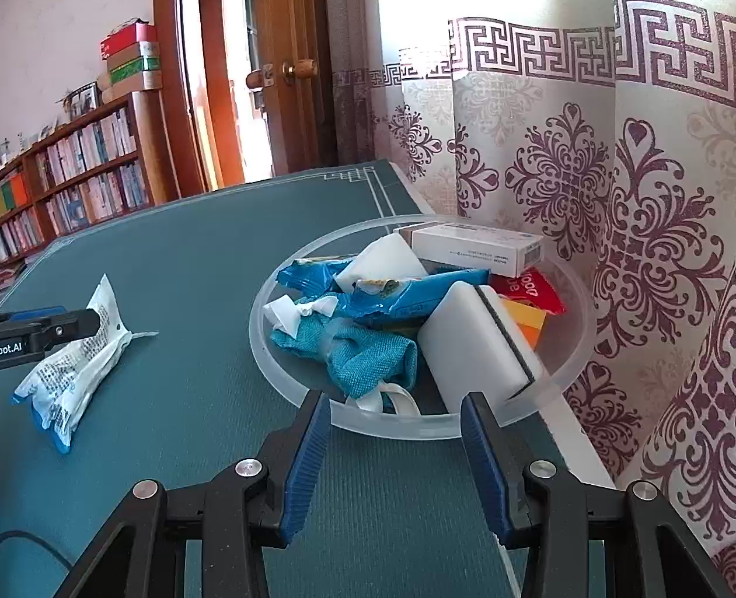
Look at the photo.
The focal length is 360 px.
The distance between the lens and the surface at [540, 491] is 7 cm.
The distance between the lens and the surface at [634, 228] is 15 cm.
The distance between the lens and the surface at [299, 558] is 13 cm.
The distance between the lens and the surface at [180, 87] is 125 cm.
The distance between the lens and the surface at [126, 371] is 24 cm.
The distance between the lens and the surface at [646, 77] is 11 cm.
